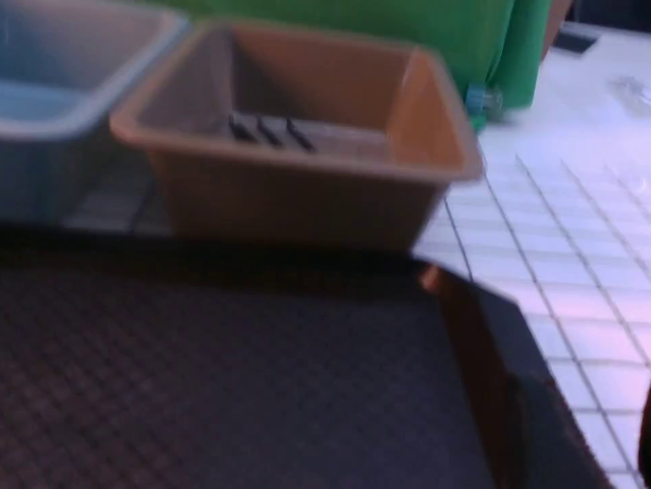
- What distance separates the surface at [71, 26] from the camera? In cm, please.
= 59.2
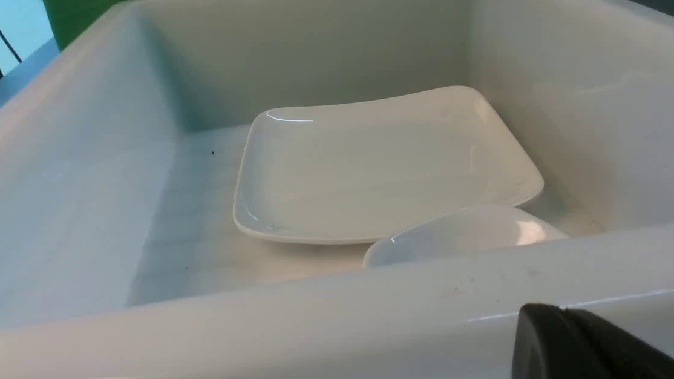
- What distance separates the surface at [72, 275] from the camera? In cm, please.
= 31.4
